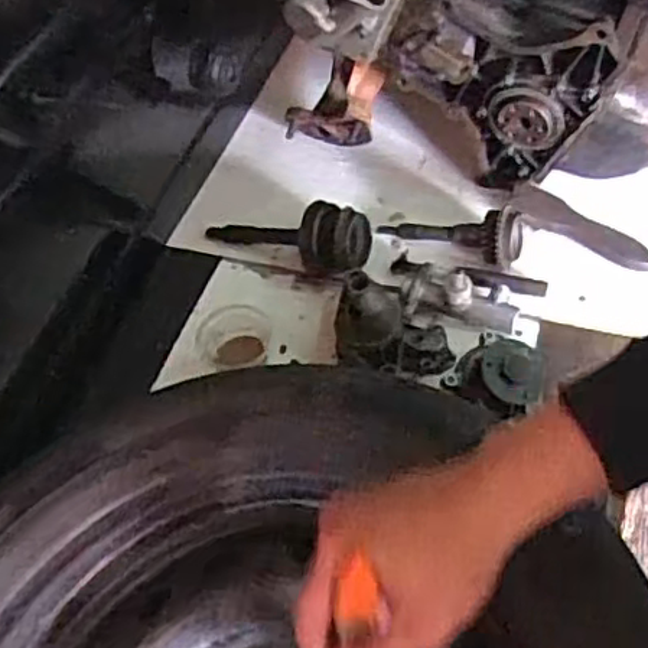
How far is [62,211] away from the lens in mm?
963

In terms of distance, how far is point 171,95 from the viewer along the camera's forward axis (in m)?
1.00

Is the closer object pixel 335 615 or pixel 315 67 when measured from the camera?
pixel 335 615

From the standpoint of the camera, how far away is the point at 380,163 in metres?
1.02

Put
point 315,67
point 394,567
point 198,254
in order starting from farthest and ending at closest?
1. point 315,67
2. point 198,254
3. point 394,567

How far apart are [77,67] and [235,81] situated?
0.562ft

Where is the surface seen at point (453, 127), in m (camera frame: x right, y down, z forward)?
(0.147, -0.223, 0.923)

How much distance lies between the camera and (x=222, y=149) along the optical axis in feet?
3.44

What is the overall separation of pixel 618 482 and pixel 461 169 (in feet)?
1.99

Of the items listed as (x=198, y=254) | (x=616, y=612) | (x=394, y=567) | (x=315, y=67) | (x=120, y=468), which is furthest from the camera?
(x=315, y=67)

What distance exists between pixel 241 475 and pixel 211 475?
0.069 ft

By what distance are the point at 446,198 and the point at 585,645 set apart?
54.4cm

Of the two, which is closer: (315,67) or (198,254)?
(198,254)

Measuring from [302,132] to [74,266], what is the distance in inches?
11.68

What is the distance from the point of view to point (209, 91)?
1.00 m

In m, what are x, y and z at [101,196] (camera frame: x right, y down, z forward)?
(-0.245, -0.147, 0.984)

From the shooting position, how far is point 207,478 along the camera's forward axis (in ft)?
2.08

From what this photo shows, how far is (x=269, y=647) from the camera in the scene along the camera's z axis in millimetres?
620

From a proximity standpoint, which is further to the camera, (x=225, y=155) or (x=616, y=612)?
(x=225, y=155)

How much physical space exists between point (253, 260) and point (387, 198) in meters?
0.17

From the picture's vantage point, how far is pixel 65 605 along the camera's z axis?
62.6 centimetres

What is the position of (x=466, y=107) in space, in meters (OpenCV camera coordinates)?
(0.155, -0.235, 0.877)

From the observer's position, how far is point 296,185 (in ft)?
3.32
